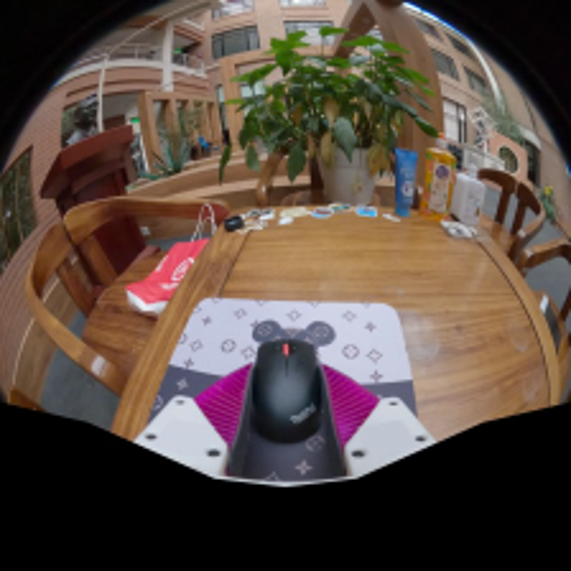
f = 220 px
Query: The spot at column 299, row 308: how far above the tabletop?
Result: 0 millimetres.
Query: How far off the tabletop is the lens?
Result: 198 millimetres.
